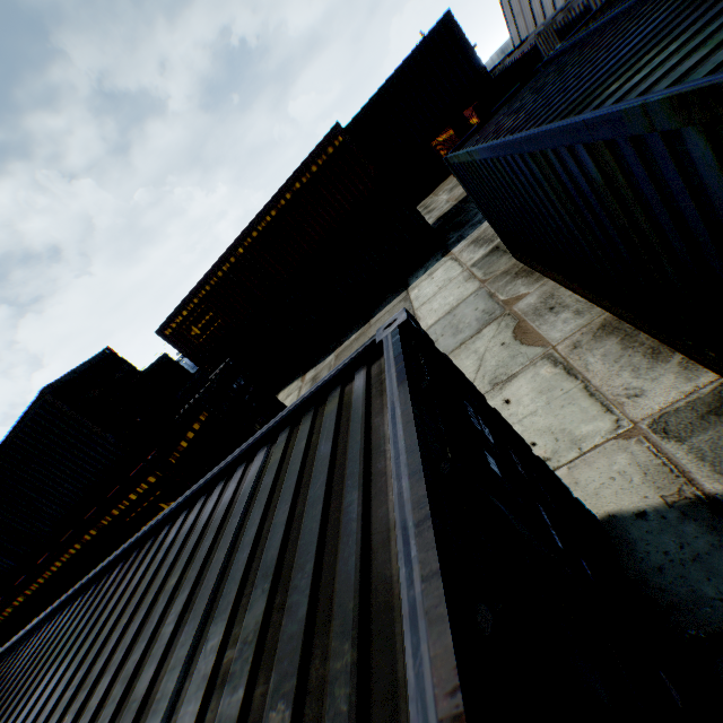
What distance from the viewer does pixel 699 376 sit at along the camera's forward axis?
3887 millimetres

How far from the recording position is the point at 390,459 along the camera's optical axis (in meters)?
1.70

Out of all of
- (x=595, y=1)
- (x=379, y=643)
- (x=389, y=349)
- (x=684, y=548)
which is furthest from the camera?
(x=595, y=1)

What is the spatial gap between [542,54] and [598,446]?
67.3 feet

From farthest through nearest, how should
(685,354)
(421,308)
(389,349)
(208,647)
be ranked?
(421,308), (685,354), (389,349), (208,647)

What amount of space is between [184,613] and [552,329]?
6.25 m

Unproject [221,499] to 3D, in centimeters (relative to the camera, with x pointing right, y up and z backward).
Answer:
(-118, -117, -307)

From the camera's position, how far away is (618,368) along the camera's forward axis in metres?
4.69

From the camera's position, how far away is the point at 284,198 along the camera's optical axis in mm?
14398

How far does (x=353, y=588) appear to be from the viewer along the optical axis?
4.21 ft

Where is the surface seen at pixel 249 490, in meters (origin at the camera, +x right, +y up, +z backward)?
(-0.84, -0.96, -2.69)

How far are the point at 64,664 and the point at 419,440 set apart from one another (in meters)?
3.75

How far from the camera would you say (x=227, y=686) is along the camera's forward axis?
1.40m

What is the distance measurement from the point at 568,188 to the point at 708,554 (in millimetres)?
3531

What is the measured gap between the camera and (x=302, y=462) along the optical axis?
2.37m

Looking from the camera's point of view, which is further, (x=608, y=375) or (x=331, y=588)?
(x=608, y=375)

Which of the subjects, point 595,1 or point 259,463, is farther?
point 595,1

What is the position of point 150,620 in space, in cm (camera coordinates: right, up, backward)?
(-136, -168, -234)

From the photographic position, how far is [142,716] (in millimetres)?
1697

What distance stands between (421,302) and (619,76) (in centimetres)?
863

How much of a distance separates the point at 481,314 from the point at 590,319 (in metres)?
2.81

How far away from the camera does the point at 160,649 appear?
78.0 inches

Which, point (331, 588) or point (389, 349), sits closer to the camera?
point (331, 588)
